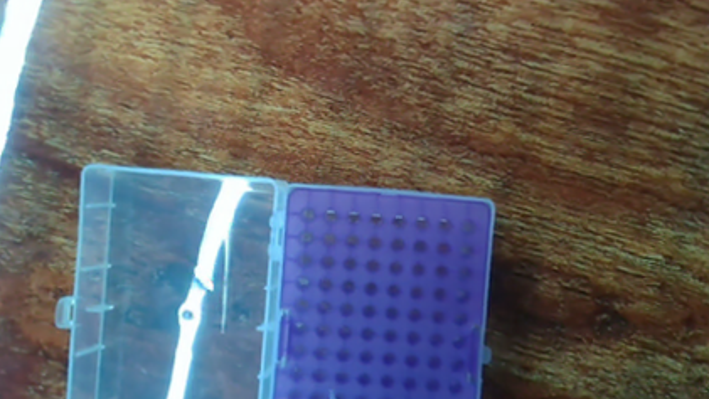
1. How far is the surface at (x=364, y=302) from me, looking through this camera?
Somewhere near 29.5 cm.
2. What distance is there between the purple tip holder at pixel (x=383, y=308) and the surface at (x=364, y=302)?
The distance is about 0.8 cm.
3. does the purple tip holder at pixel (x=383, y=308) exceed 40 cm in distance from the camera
nope
